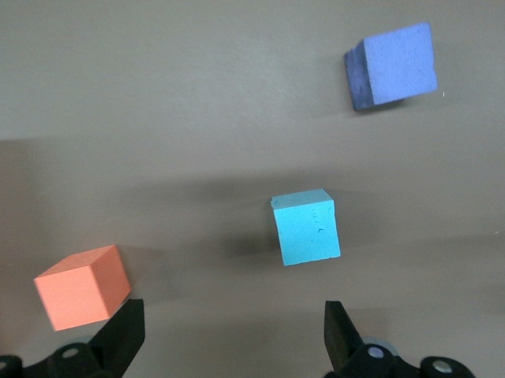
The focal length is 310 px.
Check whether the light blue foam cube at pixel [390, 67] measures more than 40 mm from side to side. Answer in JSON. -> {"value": true}
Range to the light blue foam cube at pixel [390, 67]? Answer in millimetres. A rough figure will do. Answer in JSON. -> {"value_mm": 270}
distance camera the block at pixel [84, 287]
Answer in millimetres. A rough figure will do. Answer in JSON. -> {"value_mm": 311}
